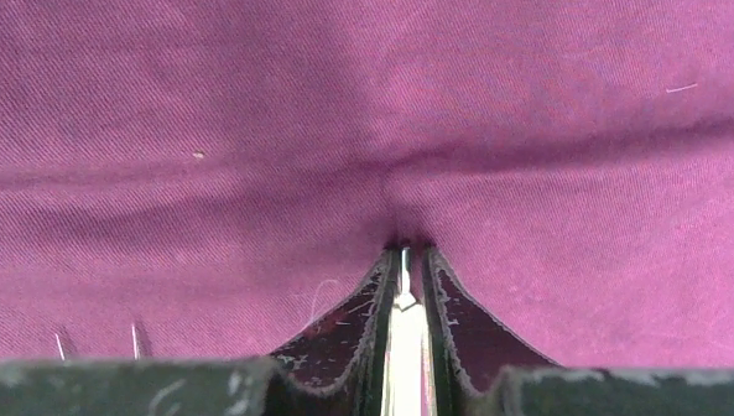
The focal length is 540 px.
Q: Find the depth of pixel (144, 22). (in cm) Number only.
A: 11.7
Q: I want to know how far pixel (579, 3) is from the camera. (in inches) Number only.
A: 5.0
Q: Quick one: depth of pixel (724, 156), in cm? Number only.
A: 14.9
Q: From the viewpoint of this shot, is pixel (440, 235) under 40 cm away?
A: Yes
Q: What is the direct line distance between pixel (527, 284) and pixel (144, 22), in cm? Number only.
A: 12.2
